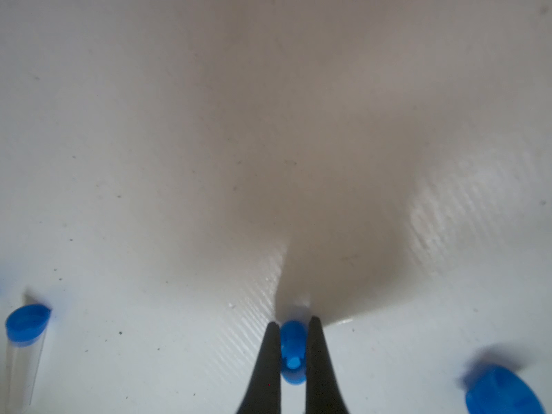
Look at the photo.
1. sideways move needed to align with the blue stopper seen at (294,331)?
0.002 metres right
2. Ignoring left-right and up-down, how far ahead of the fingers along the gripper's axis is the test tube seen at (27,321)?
0.023 metres
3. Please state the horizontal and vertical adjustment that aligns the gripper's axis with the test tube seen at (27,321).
0.143 metres left / 0.023 metres down
